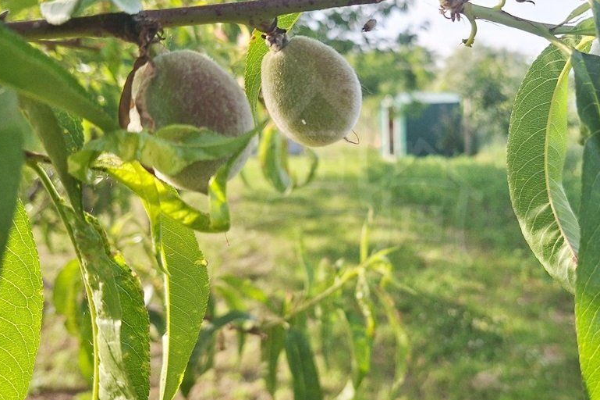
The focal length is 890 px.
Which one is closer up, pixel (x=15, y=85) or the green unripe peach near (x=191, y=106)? Pixel (x=15, y=85) is closest.
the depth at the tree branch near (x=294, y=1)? 26.7 cm, roughly.
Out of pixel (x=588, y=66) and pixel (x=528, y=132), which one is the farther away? Pixel (x=528, y=132) is the more distant one.
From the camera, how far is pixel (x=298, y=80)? Pixel (x=298, y=80) sits about 30.7 cm away.
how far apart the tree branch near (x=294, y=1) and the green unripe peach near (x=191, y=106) They're about 4.5 cm apart.
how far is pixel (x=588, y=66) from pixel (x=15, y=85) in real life roughly 14.7 cm
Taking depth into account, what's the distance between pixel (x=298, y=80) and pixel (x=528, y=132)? Around 8.3 cm.
